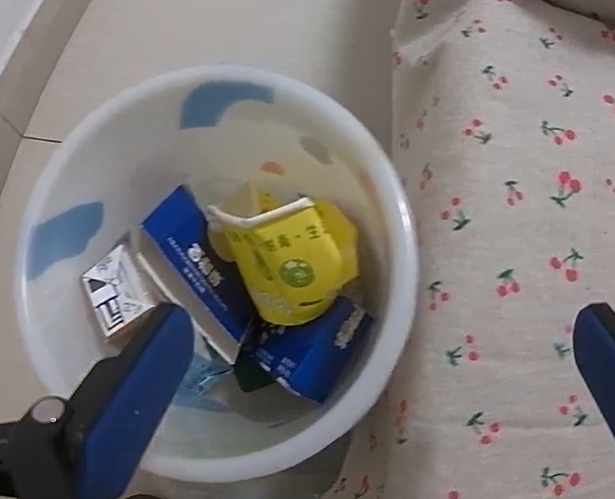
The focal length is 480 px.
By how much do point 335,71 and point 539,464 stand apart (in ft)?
1.727

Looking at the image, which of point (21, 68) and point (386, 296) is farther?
point (21, 68)

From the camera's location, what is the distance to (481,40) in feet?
0.673

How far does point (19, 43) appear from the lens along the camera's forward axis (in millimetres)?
515

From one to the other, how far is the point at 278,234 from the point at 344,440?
20.4 centimetres

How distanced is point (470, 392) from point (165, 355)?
0.385ft

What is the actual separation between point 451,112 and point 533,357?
0.113 meters

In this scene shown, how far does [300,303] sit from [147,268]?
83 mm

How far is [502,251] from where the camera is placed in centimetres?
18.0

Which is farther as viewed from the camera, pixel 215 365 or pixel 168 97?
pixel 215 365

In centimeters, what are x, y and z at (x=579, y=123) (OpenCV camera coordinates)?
(13.0, -5.9, 19.6)

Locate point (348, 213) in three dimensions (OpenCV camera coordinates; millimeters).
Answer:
(21, -19, 248)

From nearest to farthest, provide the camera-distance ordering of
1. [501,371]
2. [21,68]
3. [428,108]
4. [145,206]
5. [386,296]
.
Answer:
[501,371] < [386,296] < [428,108] < [145,206] < [21,68]

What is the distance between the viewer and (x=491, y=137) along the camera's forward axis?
19.2 centimetres

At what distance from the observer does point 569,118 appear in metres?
0.197

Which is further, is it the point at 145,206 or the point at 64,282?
the point at 145,206

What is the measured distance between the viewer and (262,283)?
25.8 centimetres

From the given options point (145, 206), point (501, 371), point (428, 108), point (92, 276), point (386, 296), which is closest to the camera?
point (501, 371)

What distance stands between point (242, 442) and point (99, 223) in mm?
144

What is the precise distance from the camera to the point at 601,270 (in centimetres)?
17.7

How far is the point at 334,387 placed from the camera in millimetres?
243

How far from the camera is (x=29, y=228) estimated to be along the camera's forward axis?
0.204m

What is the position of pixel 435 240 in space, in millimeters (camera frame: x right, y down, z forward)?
(51, -3, 188)
